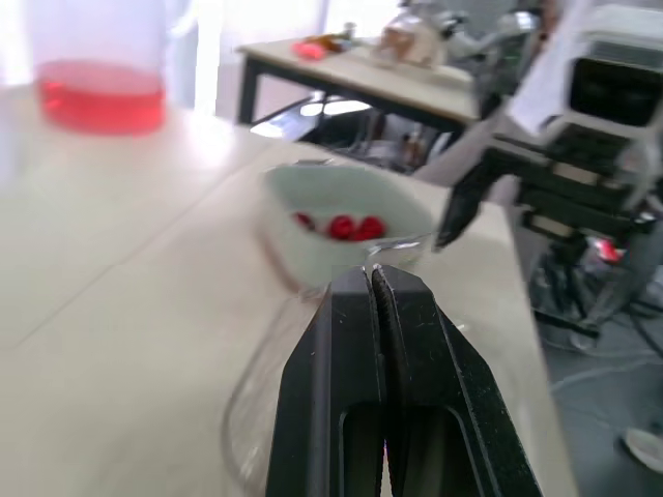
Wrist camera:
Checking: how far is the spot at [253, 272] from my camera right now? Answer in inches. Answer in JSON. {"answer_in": 15.0}
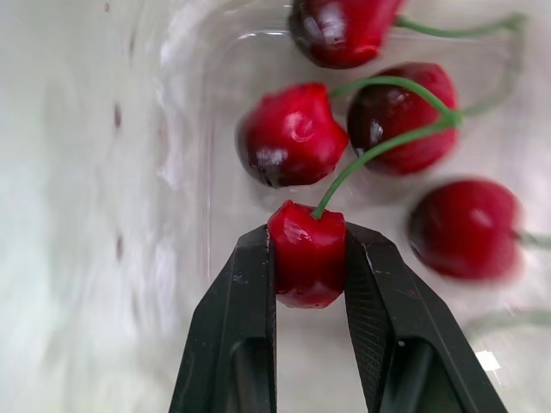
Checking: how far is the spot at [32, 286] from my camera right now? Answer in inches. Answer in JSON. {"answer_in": 4.9}
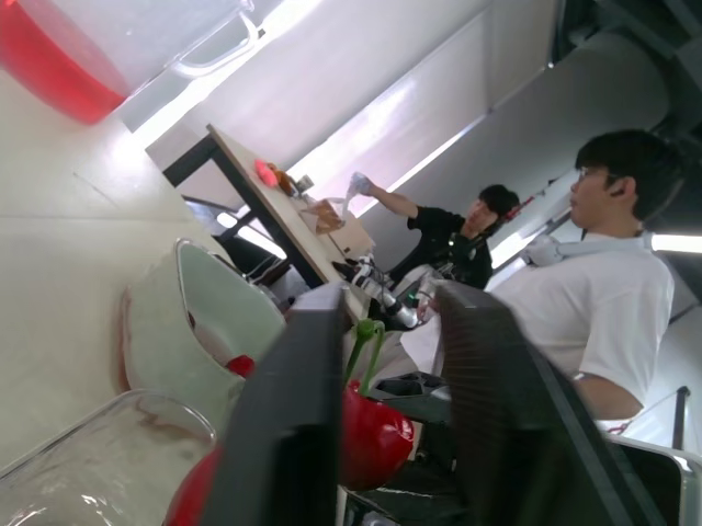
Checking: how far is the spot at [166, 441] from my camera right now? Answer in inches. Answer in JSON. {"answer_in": 11.6}
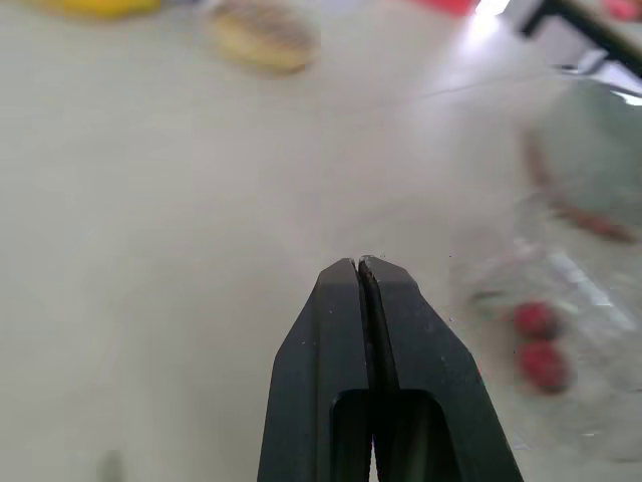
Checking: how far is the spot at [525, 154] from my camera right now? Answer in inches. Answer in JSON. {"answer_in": 15.8}
